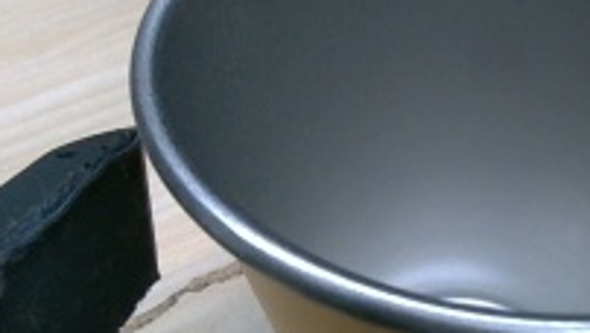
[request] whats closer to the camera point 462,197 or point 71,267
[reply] point 71,267
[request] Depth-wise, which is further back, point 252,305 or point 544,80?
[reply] point 252,305
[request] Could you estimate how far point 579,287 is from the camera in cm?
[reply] 12.3 centimetres
